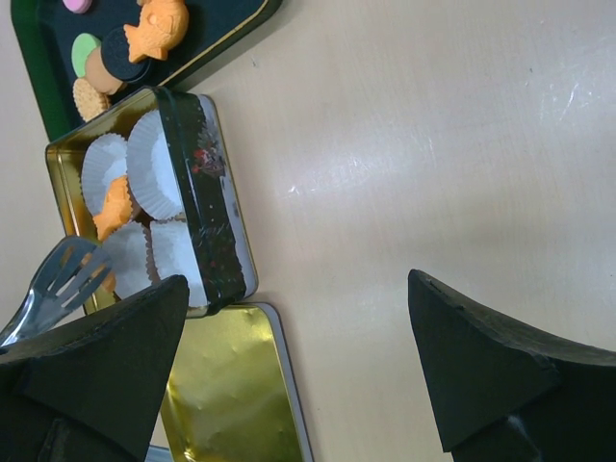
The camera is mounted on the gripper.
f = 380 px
Which of these is closer to the viewer: the spot at pixel column 326, row 250 or the spot at pixel column 560, row 199?
Answer:
The spot at pixel column 560, row 199
Which of these is closer to the viewer: the spot at pixel column 346, row 412 or the spot at pixel column 456, row 108?
Answer:
The spot at pixel column 456, row 108
Which of these is closer to the viewer: the spot at pixel column 232, row 308 or the spot at pixel column 200, row 265?
Answer:
The spot at pixel column 200, row 265
For this image, determine the depth of the tin located at column 207, row 192. No need to be exact.
Answer:
About 28 centimeters
How far is the tin located at column 207, row 192 located from the spot at pixel column 232, row 308? No need to be exact.
Answer:
About 10 centimeters
Are the camera and the spot at pixel column 226, row 251 separated by more than 12 centimeters? Reply YES or NO.
Answer:
YES
What is the distance between the spot at pixel column 456, row 108 and the spot at pixel column 326, row 250, measured point to point? No need to be exact.
Answer:
About 13 centimeters
